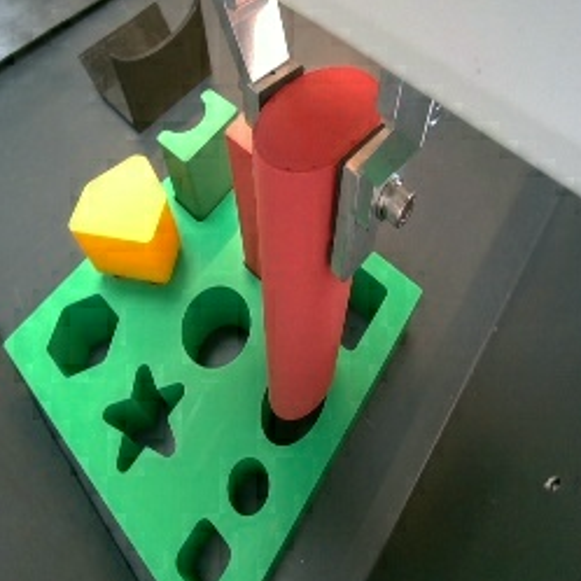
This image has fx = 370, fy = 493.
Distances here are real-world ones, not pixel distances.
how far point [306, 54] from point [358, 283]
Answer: about 11.9 inches
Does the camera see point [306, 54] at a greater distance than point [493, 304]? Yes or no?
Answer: yes
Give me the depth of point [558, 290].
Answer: about 10.7 inches
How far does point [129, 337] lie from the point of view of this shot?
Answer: about 10.8 inches
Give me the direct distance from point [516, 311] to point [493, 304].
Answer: about 1.1 inches
